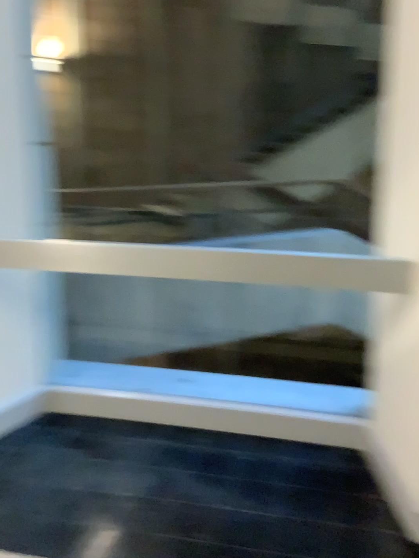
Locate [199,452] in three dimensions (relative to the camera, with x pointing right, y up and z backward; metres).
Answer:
(-0.04, -0.75, -2.81)

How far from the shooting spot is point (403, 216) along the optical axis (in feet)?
7.42

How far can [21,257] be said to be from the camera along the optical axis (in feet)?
8.46

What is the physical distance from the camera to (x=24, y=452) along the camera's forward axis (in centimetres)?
281

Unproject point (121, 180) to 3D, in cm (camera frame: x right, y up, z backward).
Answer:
(-63, 71, -456)

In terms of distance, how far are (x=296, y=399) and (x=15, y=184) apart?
168 centimetres

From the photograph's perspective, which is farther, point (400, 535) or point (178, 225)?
point (178, 225)

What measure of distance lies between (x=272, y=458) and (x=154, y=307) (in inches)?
86.5

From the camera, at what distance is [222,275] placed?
244 cm

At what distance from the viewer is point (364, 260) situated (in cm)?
230

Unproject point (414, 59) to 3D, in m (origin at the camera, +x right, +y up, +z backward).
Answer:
(0.70, 0.75, -2.10)

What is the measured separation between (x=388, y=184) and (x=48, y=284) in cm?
195

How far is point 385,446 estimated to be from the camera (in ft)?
8.00

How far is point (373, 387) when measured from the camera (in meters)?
3.01

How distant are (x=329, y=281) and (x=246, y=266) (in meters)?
0.31

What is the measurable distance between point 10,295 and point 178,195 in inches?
78.7

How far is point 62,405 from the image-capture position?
3174 millimetres

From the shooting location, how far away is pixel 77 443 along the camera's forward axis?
2885 mm

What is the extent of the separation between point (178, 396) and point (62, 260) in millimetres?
918
